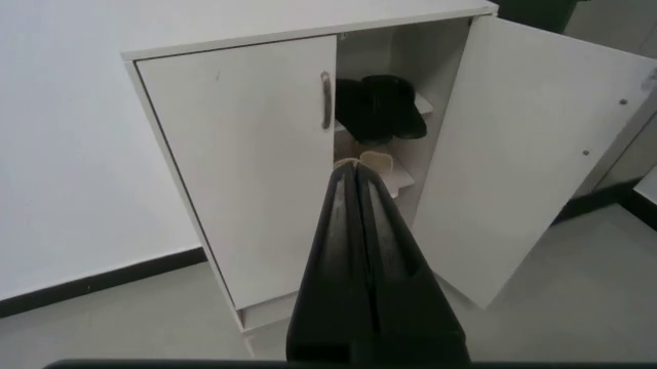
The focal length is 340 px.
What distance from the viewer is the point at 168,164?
47.0cm

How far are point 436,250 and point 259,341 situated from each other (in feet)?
1.799

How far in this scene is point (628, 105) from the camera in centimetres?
42.5

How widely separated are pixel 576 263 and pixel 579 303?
0.146 meters

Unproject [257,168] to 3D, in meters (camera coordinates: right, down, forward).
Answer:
(-0.113, -0.031, 0.545)

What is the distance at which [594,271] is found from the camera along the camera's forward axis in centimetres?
110.6

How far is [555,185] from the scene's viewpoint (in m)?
0.551

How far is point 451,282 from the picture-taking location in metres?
0.891

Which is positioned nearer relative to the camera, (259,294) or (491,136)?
(491,136)

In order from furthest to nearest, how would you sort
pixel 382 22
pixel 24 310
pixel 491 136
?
pixel 24 310
pixel 491 136
pixel 382 22

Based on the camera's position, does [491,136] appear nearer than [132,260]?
Yes

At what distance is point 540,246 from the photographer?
1.152 m

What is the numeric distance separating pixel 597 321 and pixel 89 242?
148.5cm

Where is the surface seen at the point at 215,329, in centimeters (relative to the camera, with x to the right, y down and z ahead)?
(-32.0, 40.5, 95.5)

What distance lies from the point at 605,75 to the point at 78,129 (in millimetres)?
919

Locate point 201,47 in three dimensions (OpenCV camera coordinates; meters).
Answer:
(-0.145, -0.162, 0.389)

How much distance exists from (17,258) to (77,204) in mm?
246

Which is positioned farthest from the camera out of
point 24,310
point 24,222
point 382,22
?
point 24,310

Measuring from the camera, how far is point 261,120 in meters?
0.486

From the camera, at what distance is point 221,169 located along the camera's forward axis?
0.516 meters

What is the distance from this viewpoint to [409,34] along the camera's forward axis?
2.415 feet

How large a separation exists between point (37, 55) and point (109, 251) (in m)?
0.557

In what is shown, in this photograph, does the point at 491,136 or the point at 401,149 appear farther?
the point at 401,149
